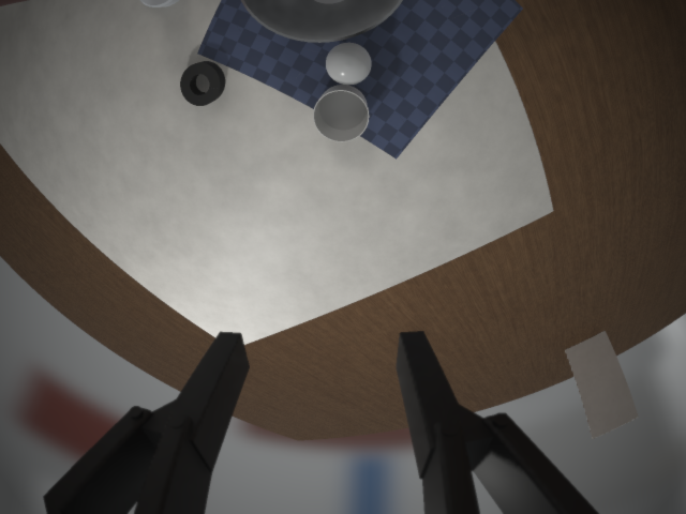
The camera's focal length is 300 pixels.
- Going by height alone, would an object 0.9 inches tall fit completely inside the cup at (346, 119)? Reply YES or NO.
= YES
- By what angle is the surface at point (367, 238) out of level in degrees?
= 0
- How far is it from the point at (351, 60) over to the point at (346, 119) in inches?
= 4.0
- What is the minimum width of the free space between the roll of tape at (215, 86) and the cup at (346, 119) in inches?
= 5.5
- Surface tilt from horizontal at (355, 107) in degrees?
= 0
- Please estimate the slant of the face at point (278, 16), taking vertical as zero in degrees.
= 26
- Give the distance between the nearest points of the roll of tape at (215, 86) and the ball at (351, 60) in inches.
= 5.8
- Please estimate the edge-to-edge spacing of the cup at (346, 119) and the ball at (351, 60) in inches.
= 0.2
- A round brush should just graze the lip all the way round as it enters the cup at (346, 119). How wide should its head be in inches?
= 2.6
